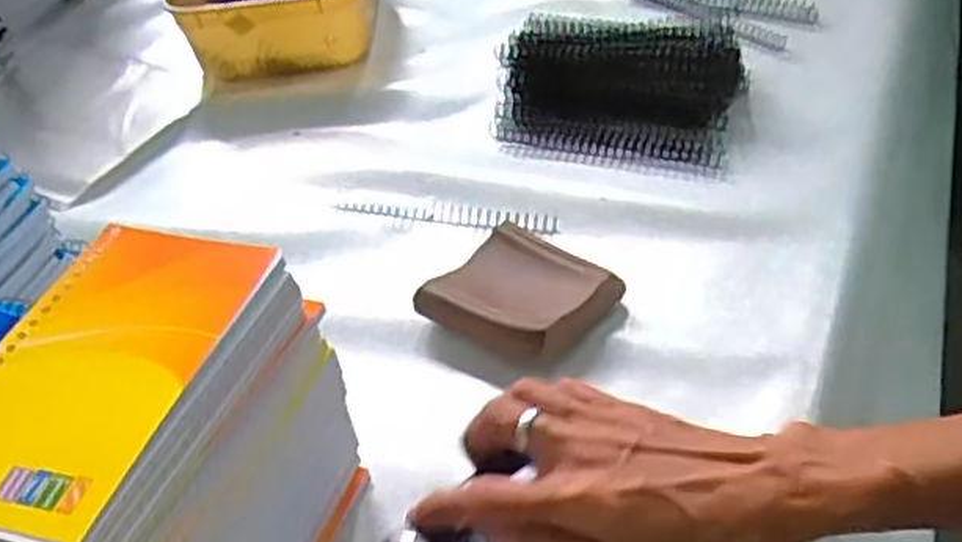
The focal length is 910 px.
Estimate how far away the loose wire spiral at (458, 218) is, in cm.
57.4
